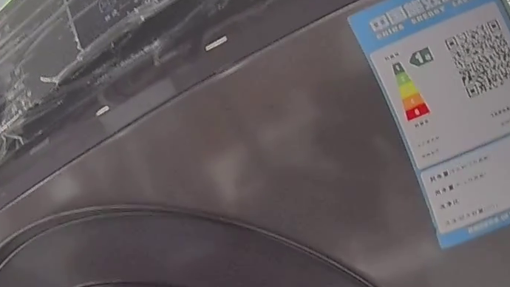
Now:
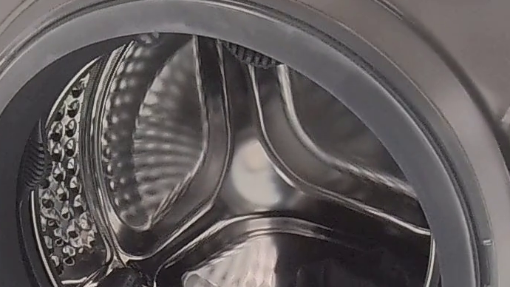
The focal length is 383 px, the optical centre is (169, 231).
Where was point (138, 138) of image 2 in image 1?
hidden
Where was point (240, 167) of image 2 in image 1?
out of view
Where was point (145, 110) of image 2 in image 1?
hidden
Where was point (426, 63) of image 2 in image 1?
out of view
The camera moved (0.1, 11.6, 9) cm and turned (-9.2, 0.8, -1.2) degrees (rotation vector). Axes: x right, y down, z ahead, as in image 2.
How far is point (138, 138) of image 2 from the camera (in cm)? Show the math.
Same point in image 1: hidden, so can't triangulate
Depth by eye ≈ 52.9 cm
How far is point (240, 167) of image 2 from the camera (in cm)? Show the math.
Same point in image 1: out of view, so can't triangulate
Depth by eye ≈ 44.7 cm
